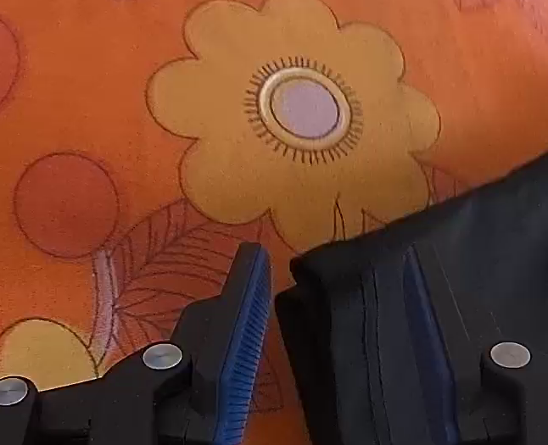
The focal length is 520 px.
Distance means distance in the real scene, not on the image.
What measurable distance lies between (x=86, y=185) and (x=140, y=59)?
0.049 metres

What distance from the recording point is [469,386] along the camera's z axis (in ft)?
0.259

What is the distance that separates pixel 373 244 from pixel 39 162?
0.102 meters

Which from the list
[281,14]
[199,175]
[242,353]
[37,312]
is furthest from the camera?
[281,14]

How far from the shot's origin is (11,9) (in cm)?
16.1

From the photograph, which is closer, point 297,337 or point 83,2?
point 297,337

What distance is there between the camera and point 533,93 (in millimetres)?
218

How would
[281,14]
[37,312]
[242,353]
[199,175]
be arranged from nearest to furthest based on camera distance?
[242,353], [37,312], [199,175], [281,14]

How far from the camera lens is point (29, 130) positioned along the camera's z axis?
0.150 meters

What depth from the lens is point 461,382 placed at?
7.9cm

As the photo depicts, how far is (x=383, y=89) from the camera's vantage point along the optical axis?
7.53 inches

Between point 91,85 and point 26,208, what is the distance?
0.047 metres

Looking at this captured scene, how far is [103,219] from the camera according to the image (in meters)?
0.148

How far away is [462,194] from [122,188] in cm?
11.1

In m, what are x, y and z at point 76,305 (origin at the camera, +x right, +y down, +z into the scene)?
(-0.055, 0.025, 0.138)

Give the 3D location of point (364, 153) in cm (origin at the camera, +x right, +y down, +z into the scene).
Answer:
(3.1, -2.4, 17.9)

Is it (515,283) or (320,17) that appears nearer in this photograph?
(515,283)

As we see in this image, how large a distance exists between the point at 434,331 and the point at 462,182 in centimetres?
11.1

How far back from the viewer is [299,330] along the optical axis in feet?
0.481

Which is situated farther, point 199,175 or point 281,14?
point 281,14

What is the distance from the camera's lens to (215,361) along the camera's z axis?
0.087 metres

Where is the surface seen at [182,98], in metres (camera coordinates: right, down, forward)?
(-0.031, -0.040, 0.168)

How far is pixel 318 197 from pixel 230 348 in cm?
8.7
